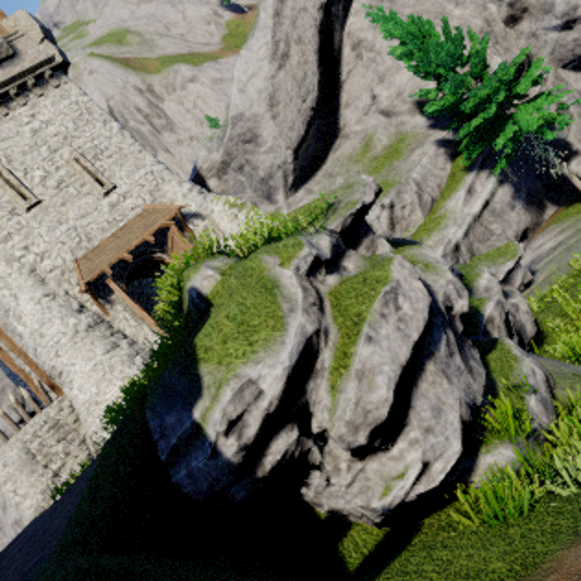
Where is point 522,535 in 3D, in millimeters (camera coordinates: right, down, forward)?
(2922, 3157, 8202)

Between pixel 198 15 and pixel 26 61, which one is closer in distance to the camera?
pixel 26 61

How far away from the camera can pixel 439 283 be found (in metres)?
11.7

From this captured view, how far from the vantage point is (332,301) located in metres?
10.2

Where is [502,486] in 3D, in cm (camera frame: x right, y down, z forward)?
(288, 272, 882)

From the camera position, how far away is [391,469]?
29.6ft

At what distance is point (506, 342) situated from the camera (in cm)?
1354

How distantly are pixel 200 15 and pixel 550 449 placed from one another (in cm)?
6506

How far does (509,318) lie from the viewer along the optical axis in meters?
16.7

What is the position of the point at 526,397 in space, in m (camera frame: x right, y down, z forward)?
(3.97, 1.83, 10.94)

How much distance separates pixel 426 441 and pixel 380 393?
3.65 feet

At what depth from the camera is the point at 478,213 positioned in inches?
1151

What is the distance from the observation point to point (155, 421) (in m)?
9.25

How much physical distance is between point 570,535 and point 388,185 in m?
24.9

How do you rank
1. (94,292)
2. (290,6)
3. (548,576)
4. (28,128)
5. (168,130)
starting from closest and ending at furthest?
(548,576)
(94,292)
(28,128)
(290,6)
(168,130)

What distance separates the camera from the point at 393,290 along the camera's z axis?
376 inches

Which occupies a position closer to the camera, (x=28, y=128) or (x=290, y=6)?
(x=28, y=128)

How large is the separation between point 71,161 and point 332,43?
1809 cm

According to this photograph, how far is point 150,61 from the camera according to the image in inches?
2279

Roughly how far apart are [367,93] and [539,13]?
9.22 meters

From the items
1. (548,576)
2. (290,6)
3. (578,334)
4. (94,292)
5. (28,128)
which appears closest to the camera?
(548,576)

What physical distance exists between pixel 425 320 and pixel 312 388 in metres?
2.11

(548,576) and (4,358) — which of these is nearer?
(548,576)
